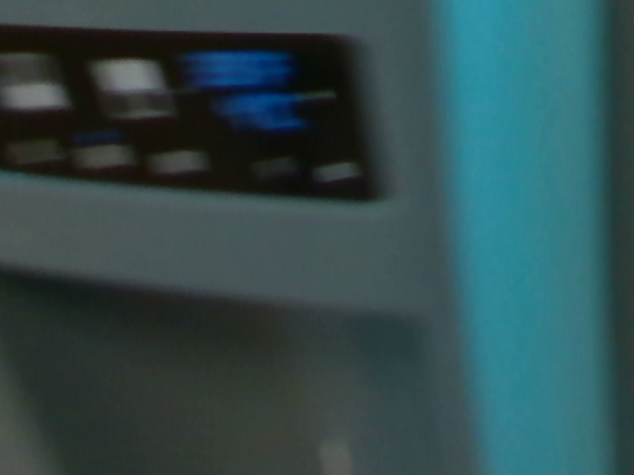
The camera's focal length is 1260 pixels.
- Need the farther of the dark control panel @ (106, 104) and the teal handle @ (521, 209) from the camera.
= dark control panel
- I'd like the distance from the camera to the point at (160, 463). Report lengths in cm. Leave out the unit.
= 28.4
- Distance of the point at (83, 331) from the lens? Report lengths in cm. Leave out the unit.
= 25.0
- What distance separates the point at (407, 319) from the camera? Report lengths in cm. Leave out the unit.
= 19.1
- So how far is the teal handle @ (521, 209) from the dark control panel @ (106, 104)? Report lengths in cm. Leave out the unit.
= 6.5
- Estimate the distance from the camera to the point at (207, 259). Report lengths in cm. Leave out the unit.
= 19.6
